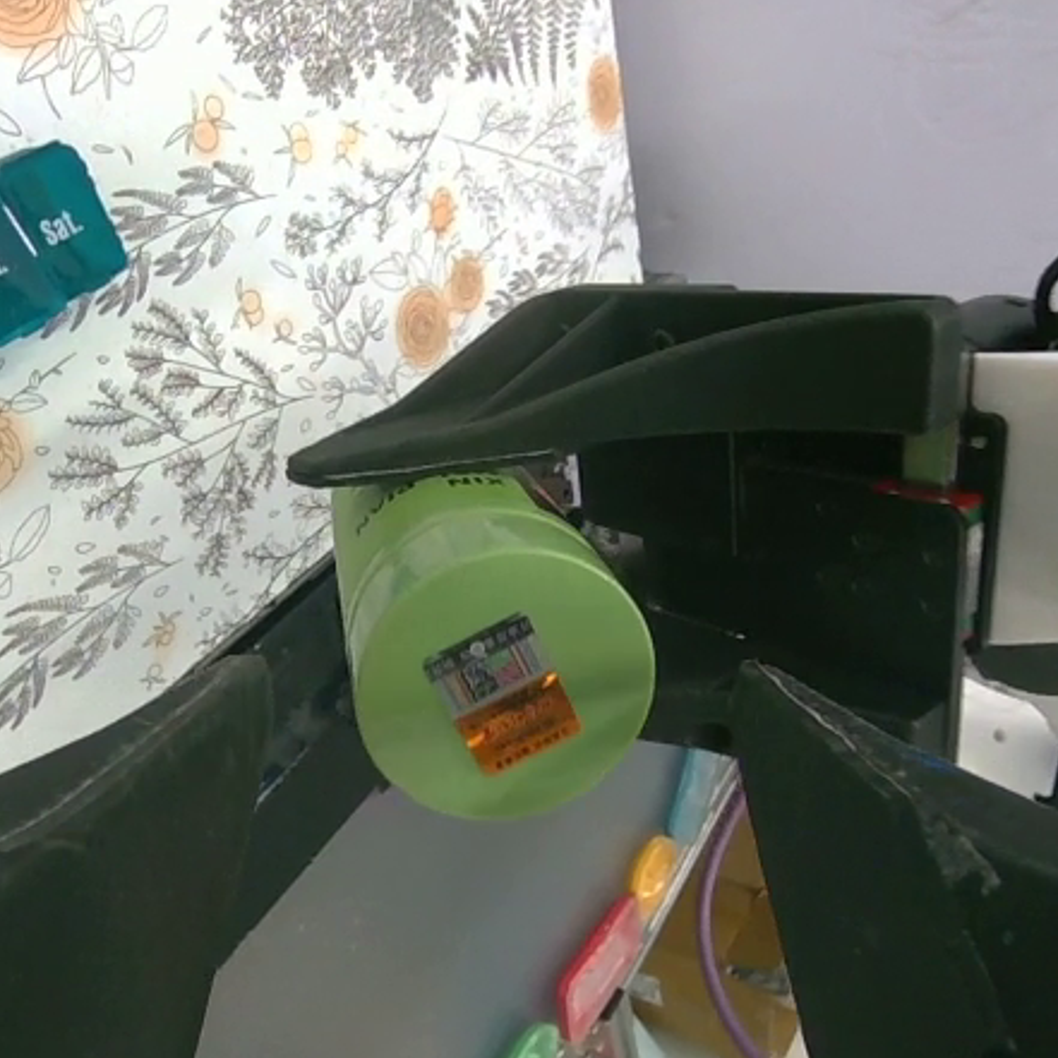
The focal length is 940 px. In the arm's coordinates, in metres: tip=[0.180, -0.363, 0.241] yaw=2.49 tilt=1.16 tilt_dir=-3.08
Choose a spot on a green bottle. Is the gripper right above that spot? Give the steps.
Green bottle: at (497, 646)
Where the gripper would land: (500, 683)
Gap right in the picture: about -0.001 m
Gap up in the picture: about 0.007 m
Picture right, in the arm's axes = (cos(yaw), sin(yaw)) = (cos(2.49), sin(2.49)) = (-0.795, 0.606)
Picture up, in the arm's axes = (-sin(yaw), cos(yaw)) = (-0.606, -0.795)
Move = gap right * picture right + gap up * picture up = -0.001 * (-0.795, 0.606) + 0.007 * (-0.606, -0.795) = (-0.003, -0.006) m
New position = tip + move = (0.180, -0.363) + (-0.003, -0.006) = (0.177, -0.369) m
Length of the move = sqrt((-0.003)^2 + (-0.006)^2) = 0.007 m
Lined up (within 0.02 m)? 0.007 < 0.02, so yes
